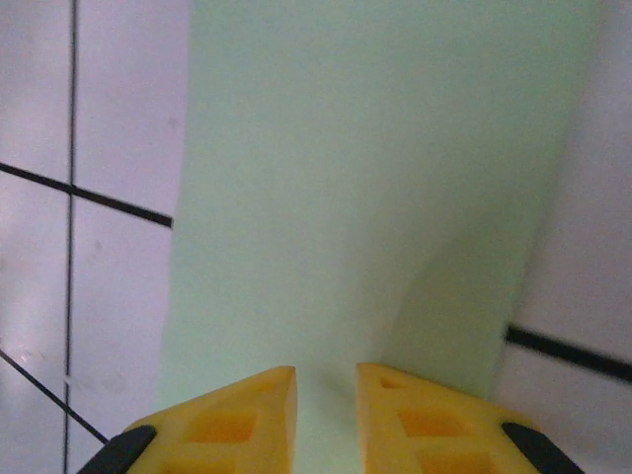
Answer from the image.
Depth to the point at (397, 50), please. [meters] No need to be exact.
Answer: about 0.08 m
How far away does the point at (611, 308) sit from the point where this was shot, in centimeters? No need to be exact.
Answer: about 7 cm
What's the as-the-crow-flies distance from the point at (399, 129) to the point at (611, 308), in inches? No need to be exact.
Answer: about 2 in
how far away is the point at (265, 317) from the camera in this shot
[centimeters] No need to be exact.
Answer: about 11 cm
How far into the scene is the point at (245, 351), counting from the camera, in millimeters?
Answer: about 114 mm
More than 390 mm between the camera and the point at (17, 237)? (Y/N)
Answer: N
